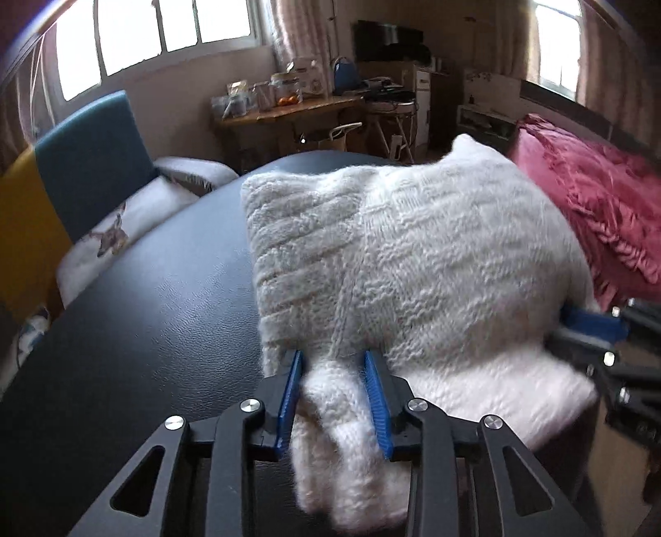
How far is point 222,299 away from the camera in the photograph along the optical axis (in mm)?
199

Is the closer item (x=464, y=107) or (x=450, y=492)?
(x=450, y=492)

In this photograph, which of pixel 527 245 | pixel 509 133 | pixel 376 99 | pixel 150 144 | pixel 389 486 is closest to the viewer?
pixel 389 486

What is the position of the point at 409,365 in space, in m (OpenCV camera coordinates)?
(0.035, 0.042, 0.103)

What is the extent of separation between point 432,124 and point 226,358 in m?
2.392

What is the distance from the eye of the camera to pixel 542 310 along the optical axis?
11.0 cm

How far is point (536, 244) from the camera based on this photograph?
4.62 inches

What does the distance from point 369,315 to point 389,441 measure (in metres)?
0.058

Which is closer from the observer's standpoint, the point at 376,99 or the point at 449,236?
the point at 449,236

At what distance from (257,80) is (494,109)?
1.872 metres

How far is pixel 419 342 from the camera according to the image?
106mm

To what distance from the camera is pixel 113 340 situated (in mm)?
174

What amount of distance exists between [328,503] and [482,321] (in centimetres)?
11.0

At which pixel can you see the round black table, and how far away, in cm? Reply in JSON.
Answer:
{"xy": [144, 323], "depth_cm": 18.7}

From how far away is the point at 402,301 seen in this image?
113 millimetres

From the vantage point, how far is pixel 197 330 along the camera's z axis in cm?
17.7

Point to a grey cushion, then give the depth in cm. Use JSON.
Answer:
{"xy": [123, 223], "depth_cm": 49.0}

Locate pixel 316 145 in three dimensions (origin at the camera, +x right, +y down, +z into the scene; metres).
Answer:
(-0.055, -0.507, 0.965)

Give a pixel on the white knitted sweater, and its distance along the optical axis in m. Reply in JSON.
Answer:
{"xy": [413, 256], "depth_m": 0.122}

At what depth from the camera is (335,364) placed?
0.104m
